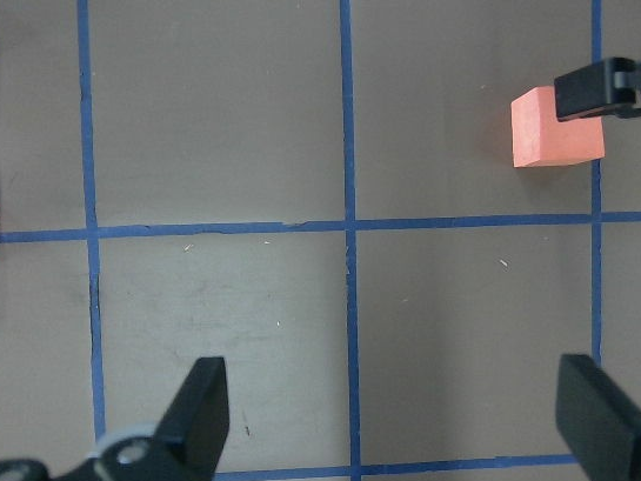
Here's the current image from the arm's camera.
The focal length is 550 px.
Is point x=222, y=13 nearer than 100 cm to the camera or not?

Yep.

Find the real distance, not the image one, between point x=384, y=88 and point x=568, y=386. [cm]

Around 42.0 cm.

distance from camera to point x=221, y=208? [cm]

Around 52.0 cm.

